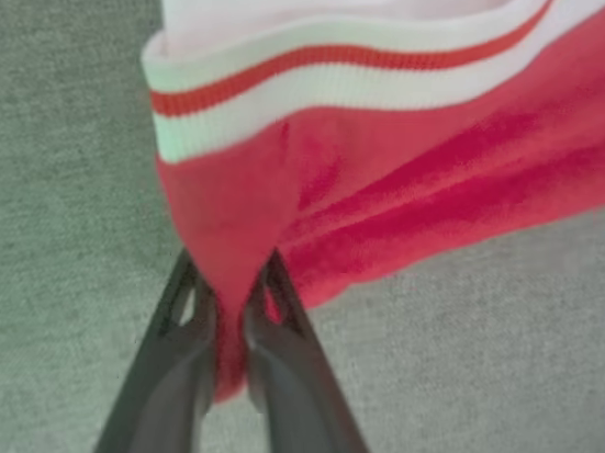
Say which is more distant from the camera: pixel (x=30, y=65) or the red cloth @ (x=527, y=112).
red cloth @ (x=527, y=112)
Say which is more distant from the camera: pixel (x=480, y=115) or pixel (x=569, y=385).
pixel (x=569, y=385)
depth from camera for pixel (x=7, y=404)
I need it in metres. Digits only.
0.133
